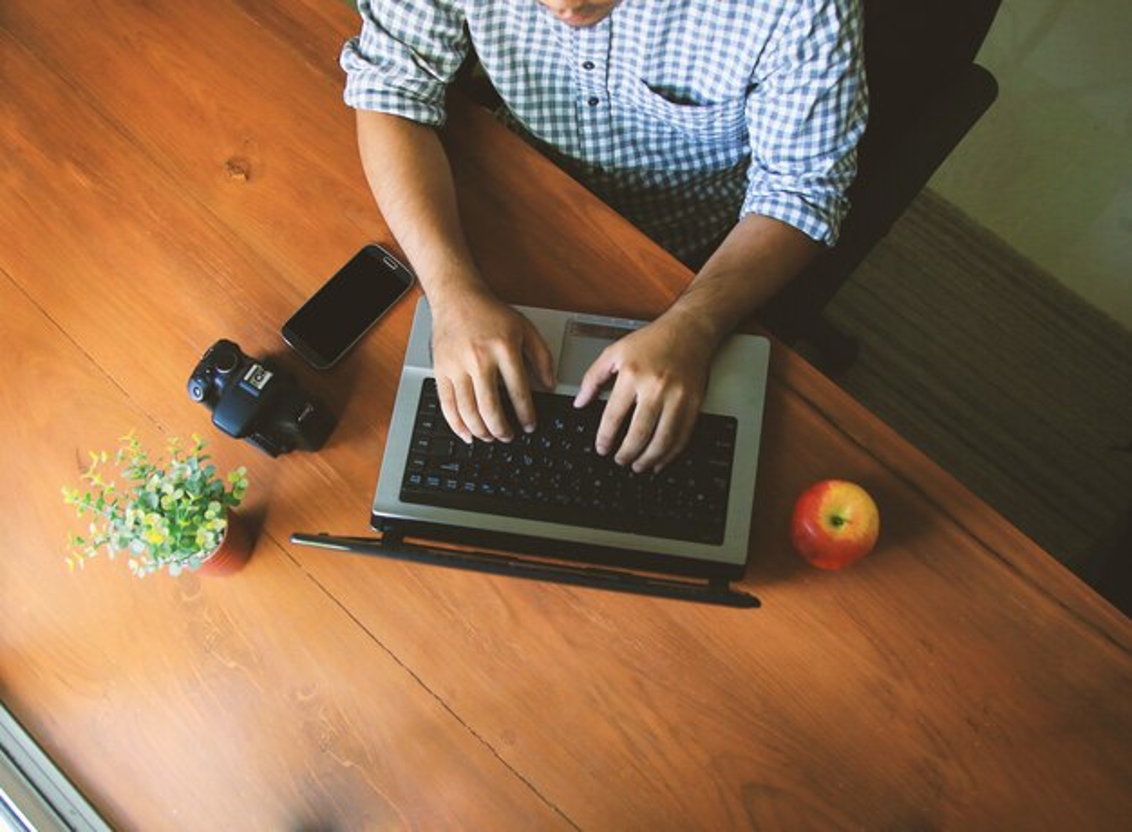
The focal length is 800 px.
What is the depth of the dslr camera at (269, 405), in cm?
85.7
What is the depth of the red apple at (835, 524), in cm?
78.7
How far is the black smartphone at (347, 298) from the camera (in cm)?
93.9
